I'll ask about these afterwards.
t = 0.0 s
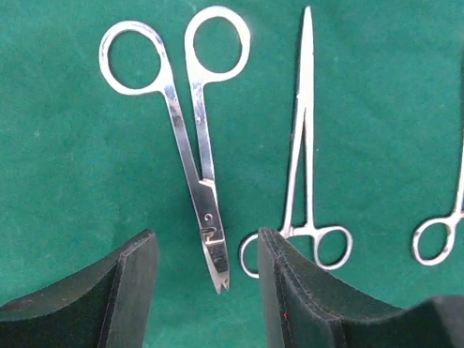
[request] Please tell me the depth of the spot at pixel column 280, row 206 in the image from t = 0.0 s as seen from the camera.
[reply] ~7.1 inches
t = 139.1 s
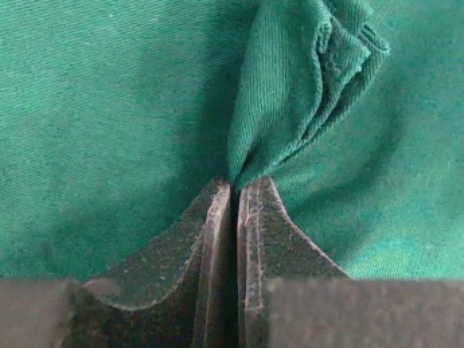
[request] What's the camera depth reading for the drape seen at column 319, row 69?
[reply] ~5.2 inches
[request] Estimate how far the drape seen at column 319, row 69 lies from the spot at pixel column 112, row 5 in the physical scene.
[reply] ~2.2 inches
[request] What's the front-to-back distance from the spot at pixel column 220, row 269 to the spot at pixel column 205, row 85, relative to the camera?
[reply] ~1.9 inches
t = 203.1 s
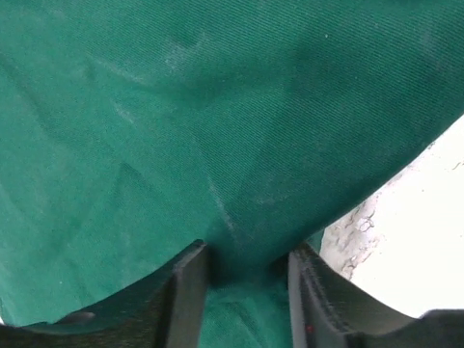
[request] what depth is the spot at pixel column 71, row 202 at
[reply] ~7.2 inches
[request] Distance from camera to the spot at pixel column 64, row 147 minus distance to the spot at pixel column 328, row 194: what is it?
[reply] ~2.1 inches
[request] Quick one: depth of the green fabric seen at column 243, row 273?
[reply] ~5.6 inches
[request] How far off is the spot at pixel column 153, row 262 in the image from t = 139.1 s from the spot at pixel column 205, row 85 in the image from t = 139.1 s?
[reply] ~3.1 inches
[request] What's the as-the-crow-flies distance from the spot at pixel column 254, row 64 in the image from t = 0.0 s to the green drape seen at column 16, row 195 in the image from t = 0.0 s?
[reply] ~4.7 inches
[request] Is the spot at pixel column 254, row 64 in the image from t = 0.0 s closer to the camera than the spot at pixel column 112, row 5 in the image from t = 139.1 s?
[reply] Nope
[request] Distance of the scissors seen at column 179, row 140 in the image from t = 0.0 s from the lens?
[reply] ~6.4 inches
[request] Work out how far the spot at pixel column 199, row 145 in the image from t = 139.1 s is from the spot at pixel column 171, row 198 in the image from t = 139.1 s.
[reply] ~0.7 inches
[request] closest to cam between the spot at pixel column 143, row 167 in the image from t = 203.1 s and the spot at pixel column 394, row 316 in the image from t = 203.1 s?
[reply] The spot at pixel column 394, row 316 in the image from t = 203.1 s
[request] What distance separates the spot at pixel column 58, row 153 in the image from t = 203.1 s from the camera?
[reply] ~6.9 inches
